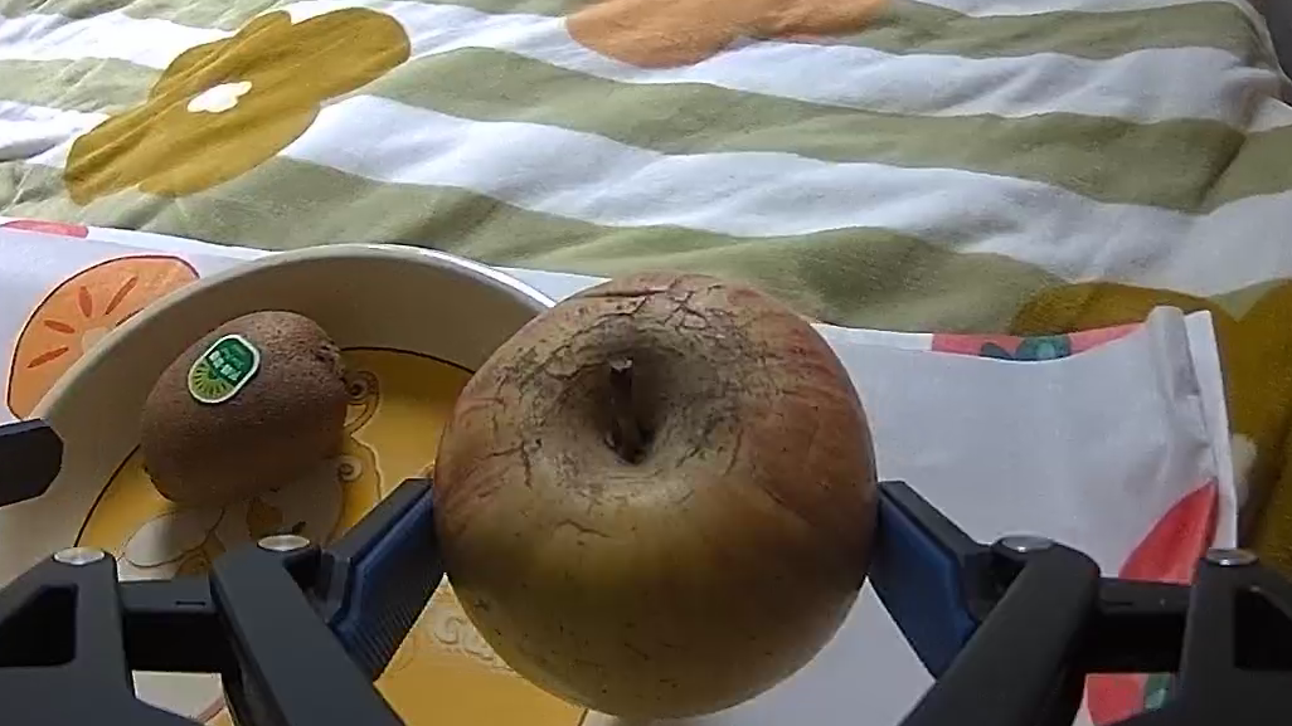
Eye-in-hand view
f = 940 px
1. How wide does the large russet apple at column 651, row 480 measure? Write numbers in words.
Six centimetres
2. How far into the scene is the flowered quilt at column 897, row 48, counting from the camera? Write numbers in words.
Sixty-six centimetres
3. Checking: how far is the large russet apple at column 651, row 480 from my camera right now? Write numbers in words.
Eleven centimetres
